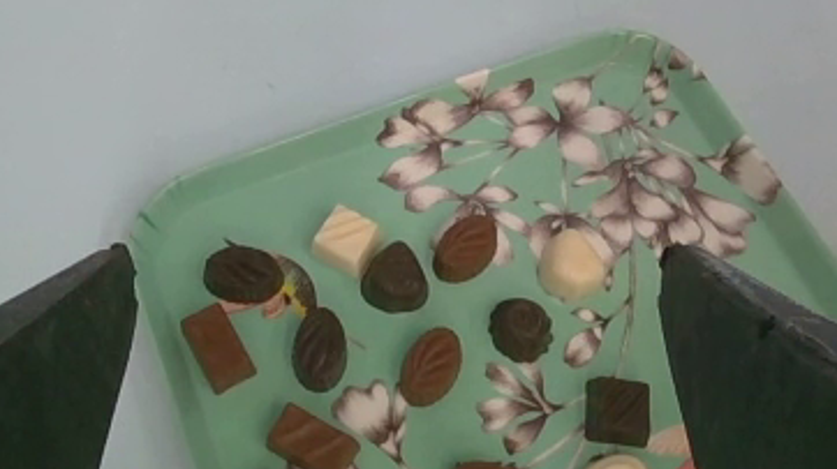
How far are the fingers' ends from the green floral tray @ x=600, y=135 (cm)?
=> roughly 33.9 centimetres
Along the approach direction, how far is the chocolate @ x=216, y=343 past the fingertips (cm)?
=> roughly 10.8 centimetres
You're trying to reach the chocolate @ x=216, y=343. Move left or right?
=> left
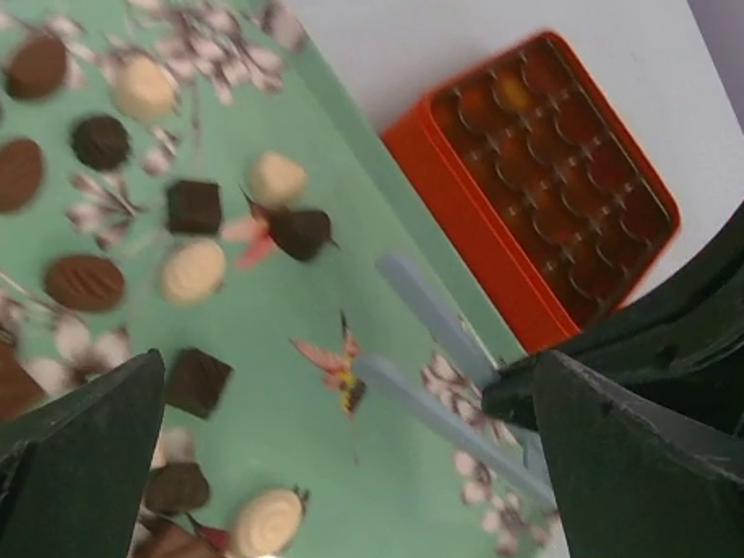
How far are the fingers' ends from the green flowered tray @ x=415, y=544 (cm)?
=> roughly 22.6 centimetres
